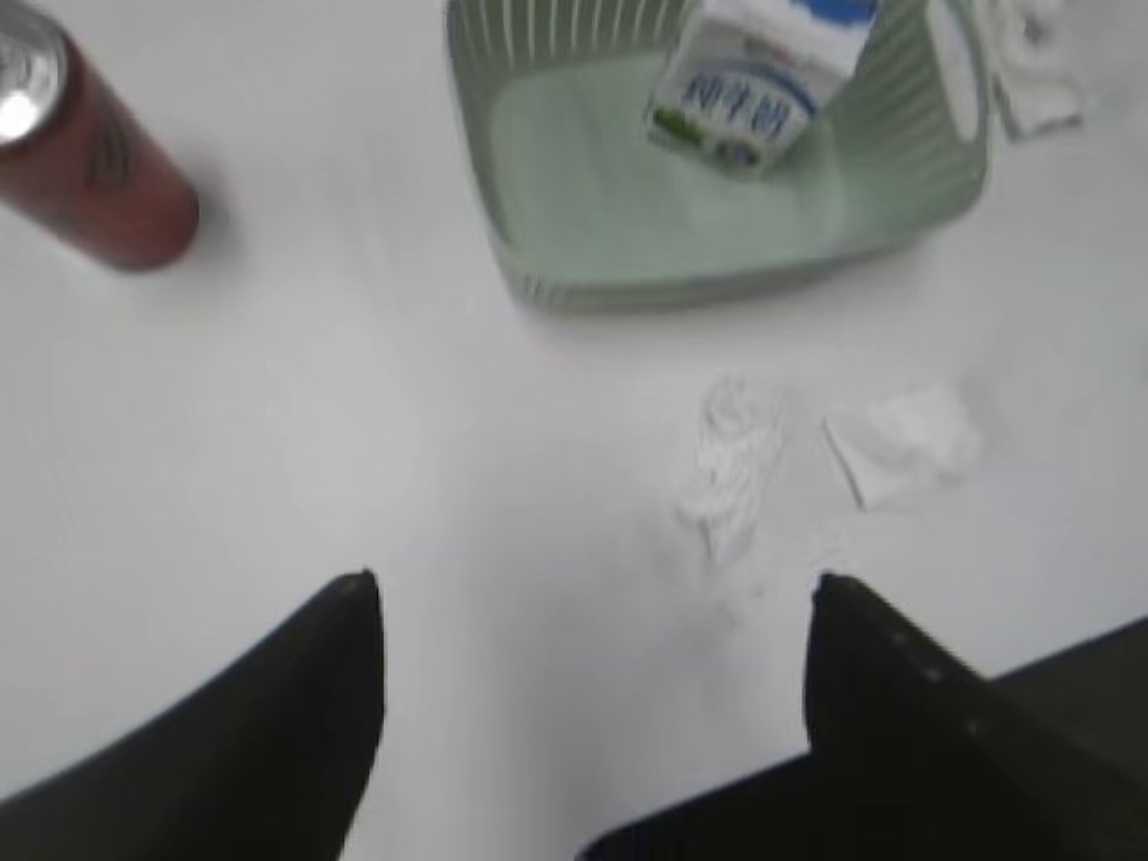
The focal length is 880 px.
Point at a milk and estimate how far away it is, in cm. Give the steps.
Location: (754, 81)
Endpoints: (681, 41), (833, 96)
Span in pixels = √((833 − 681)² + (96 − 41)²) = 162 px
Physical span ≈ 6.3 cm
Depth = focal length × physical span ÷ span in pixels = 880 × 6.3 ÷ 162 = 34.2 cm
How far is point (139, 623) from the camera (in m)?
0.373
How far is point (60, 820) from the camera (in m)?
0.066
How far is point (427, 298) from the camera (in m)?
0.404
